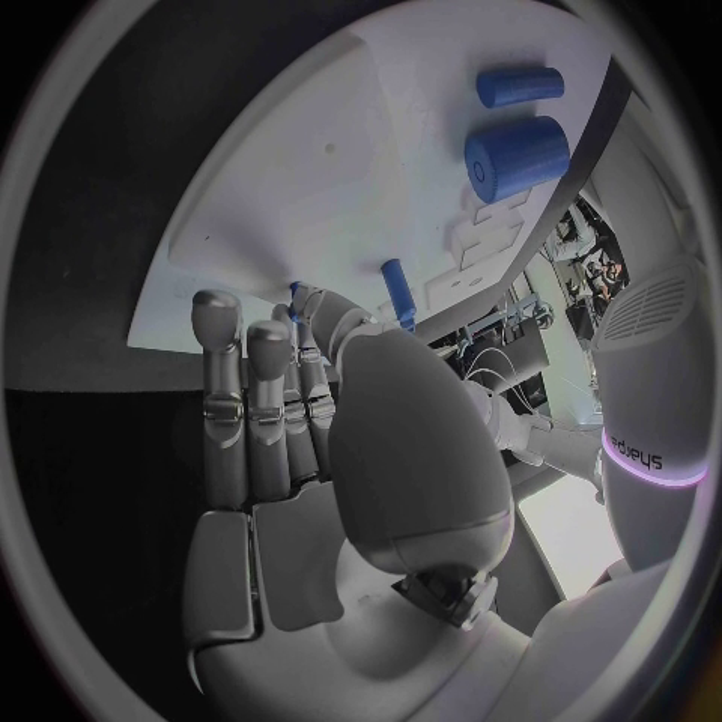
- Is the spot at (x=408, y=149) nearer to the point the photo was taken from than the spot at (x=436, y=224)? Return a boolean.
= true
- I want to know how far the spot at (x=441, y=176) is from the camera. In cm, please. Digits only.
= 9.8
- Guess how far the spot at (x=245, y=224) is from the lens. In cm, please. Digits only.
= 7.4
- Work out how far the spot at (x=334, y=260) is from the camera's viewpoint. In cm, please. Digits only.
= 12.4
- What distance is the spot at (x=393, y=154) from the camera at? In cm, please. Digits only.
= 7.3
